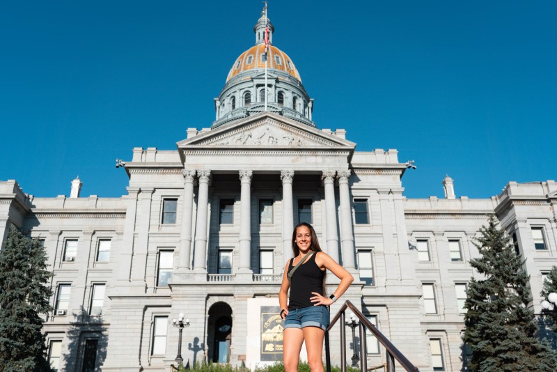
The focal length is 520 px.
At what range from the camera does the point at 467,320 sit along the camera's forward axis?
3369 centimetres

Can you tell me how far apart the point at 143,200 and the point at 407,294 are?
18892 millimetres

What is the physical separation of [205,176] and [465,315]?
1936 cm

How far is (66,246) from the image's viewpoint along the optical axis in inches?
1625

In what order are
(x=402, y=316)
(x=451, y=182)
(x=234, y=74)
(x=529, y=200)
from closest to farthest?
1. (x=402, y=316)
2. (x=529, y=200)
3. (x=451, y=182)
4. (x=234, y=74)

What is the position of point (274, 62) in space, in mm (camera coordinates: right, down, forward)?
(-493, -15902, 66375)

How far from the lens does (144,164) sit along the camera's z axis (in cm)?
3666

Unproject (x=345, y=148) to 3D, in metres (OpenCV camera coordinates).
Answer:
(4.57, -2.58, 35.06)

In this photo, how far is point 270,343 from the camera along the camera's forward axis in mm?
28906

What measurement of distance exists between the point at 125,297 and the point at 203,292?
5.59 metres

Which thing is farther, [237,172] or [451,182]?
[451,182]

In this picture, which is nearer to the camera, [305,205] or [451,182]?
[305,205]

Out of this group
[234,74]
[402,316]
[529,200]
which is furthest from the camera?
[234,74]

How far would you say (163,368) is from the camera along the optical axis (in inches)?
1208

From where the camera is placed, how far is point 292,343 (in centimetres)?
620

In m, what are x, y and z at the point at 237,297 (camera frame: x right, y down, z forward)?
(-2.41, 6.57, 30.53)

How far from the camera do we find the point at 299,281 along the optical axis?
6.34 m

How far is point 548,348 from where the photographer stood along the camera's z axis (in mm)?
29156

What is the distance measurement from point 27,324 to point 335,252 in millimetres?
18057

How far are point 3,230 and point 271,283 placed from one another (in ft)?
68.1

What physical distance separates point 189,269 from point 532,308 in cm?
2466

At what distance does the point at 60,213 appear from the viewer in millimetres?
41812

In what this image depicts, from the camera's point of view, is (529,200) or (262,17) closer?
(529,200)
